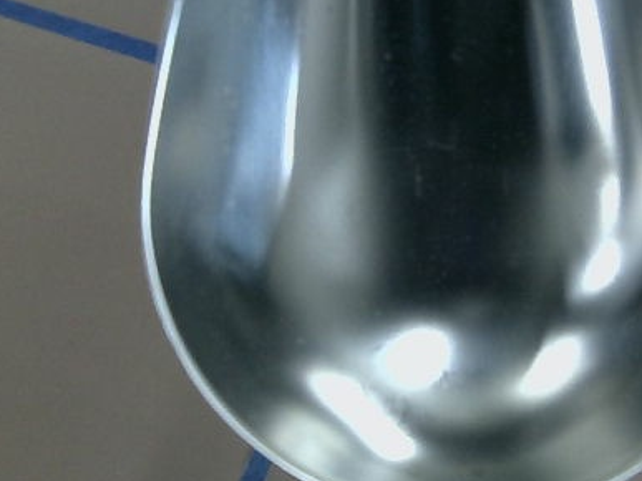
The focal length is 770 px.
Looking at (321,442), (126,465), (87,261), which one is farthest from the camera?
(87,261)

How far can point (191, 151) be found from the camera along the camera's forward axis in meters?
0.14

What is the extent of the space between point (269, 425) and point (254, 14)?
7.5 centimetres

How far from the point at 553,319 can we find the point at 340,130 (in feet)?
0.17

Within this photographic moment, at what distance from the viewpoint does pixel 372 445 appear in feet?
0.41

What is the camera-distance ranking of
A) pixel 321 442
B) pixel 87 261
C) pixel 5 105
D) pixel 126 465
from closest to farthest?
pixel 321 442
pixel 126 465
pixel 87 261
pixel 5 105

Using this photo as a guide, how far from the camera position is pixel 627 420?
122mm

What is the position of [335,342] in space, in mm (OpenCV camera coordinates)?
(3, 18, 136)

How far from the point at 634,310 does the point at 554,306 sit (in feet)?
0.04

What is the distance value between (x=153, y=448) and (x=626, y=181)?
254 millimetres

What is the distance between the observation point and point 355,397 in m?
0.13

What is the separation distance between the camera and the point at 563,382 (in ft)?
0.42

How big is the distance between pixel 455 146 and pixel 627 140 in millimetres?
31

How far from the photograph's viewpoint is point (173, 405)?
335 mm

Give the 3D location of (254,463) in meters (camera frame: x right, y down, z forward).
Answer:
(-0.028, 0.094, 0.323)

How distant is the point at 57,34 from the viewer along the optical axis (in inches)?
15.25

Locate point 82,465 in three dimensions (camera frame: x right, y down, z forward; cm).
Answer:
(-10.2, 9.6, 33.4)

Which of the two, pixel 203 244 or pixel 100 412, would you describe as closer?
pixel 203 244

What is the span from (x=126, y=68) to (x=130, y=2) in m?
0.03

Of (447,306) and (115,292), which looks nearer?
(447,306)

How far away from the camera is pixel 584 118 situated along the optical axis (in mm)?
137

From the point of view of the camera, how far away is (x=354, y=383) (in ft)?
0.43

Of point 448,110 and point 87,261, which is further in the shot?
point 87,261
